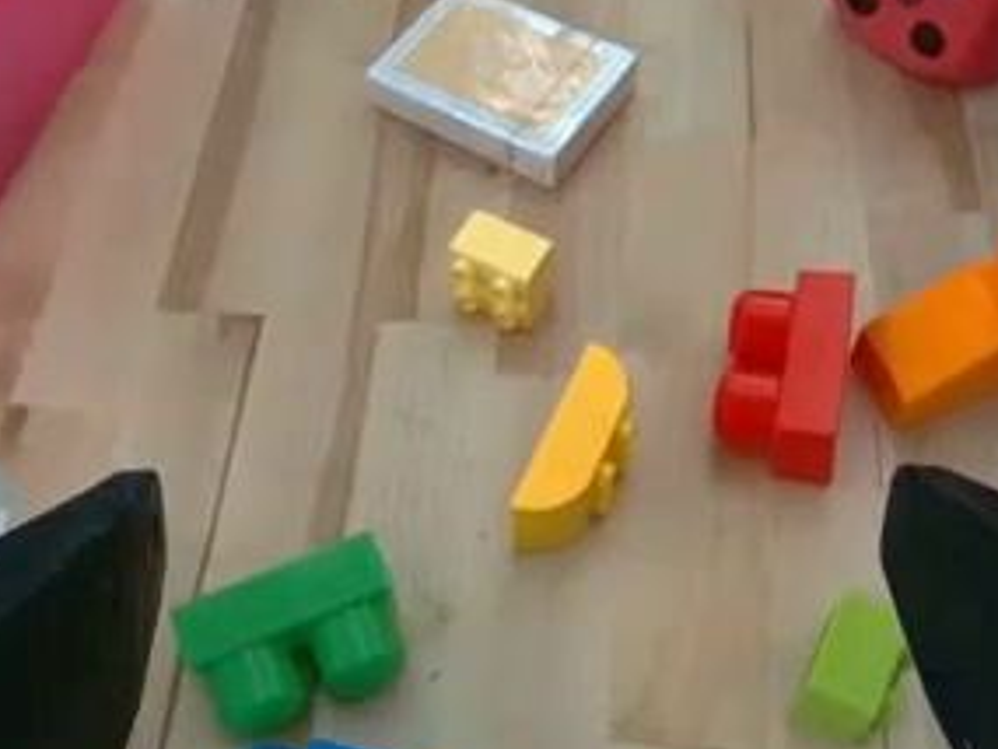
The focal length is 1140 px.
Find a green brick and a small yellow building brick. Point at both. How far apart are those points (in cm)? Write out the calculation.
Green brick: pixel (292, 624), depth ≈ 32.6 cm
Small yellow building brick: pixel (502, 257), depth ≈ 39.1 cm
Gap across the image ≈ 12.6 cm
Depth gap = 39.1 - 32.6 = 6.5 cm
Straight-line distance = sqrt(gap across the image^2 + depth gap^2) = sqrt(12.6^2 + 6.5^2) = 14.2 cm
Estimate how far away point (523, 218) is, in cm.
44.0
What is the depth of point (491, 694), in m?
0.340
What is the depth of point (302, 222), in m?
0.448
